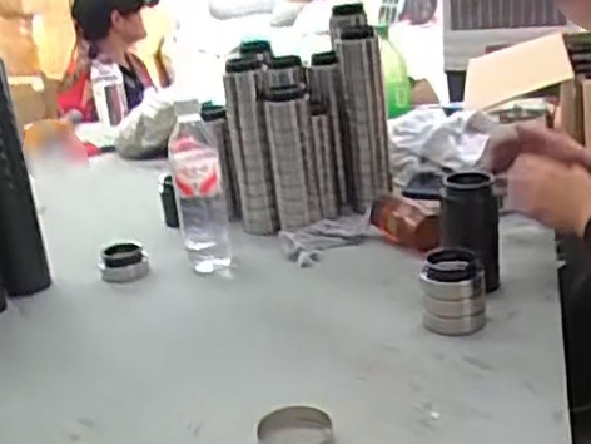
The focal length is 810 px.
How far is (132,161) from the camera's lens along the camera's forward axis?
1.709 meters

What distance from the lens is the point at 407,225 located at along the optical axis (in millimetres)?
1055

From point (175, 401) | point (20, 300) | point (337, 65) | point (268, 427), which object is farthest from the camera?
point (337, 65)

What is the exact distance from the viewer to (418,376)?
0.780 m

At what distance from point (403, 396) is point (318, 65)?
0.595m

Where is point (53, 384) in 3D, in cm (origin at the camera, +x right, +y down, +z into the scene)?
(-25.5, 17.1, 84.8)

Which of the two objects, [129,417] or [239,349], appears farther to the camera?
[239,349]

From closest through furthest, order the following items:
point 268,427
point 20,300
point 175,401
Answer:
point 268,427 < point 175,401 < point 20,300

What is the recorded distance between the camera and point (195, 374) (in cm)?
84.2

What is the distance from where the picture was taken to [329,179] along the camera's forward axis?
3.804ft

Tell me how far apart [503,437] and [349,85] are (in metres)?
0.611

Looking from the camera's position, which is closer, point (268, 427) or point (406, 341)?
point (268, 427)

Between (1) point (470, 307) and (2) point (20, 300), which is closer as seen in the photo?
(1) point (470, 307)

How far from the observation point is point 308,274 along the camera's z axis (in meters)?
1.019

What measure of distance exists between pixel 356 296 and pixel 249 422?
0.271m

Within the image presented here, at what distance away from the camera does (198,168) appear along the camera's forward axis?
1.036m

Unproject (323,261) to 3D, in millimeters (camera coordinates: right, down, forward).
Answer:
(36, 51, 1055)

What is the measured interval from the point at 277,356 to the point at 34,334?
0.322 m

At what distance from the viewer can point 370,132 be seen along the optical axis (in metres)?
1.173

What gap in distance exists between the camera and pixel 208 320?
3.108 ft

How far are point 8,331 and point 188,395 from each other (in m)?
0.294

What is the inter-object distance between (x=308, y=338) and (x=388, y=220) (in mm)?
285

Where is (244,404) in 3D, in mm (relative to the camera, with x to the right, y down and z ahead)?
(-48, 171, 760)
